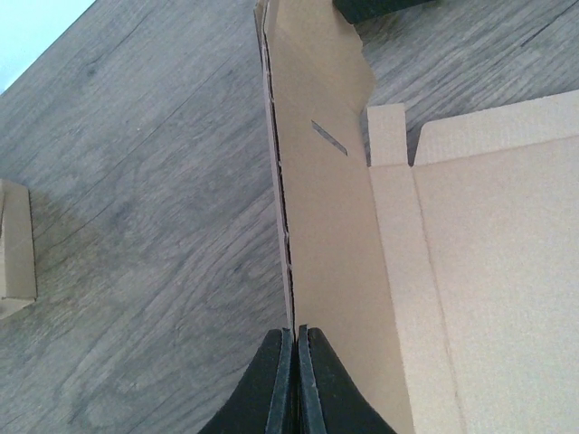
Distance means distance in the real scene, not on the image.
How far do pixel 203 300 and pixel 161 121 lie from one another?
187mm

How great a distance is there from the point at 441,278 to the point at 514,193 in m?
0.070

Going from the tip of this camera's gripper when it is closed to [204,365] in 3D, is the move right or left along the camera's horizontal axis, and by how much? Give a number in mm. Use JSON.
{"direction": "left", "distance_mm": 71}

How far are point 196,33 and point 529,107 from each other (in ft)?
1.035

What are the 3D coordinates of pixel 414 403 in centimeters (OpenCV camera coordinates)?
(7.1, 10.8, 20.6)

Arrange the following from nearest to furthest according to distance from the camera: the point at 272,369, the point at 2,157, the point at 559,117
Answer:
1. the point at 272,369
2. the point at 559,117
3. the point at 2,157

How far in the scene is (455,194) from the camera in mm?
231

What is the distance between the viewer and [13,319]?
14.35 inches

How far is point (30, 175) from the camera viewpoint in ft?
1.338

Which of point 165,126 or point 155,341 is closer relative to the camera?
point 155,341

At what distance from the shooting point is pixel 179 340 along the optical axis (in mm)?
295

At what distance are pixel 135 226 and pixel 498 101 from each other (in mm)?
324

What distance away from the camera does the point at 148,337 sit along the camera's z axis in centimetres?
30.6

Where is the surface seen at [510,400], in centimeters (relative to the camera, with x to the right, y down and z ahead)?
(12.0, 9.9, 19.3)

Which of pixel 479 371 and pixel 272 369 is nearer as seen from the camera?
pixel 272 369

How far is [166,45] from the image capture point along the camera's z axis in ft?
1.249

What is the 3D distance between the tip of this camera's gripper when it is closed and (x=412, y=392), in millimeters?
150

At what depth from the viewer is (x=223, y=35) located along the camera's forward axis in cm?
35.5

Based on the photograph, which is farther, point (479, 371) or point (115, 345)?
point (115, 345)

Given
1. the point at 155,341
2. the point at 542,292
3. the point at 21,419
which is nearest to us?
the point at 542,292

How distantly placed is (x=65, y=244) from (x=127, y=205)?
0.084 m

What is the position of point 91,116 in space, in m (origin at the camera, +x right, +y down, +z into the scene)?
(-0.227, -0.117, 0.395)

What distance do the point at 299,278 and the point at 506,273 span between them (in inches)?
6.35

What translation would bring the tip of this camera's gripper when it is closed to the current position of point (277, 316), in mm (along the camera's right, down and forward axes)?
(-13, 40, 177)

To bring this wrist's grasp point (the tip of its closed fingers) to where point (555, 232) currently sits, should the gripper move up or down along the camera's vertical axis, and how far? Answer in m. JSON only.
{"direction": "up", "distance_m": 0.027}

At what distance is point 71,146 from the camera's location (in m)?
0.395

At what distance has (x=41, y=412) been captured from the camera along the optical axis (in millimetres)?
326
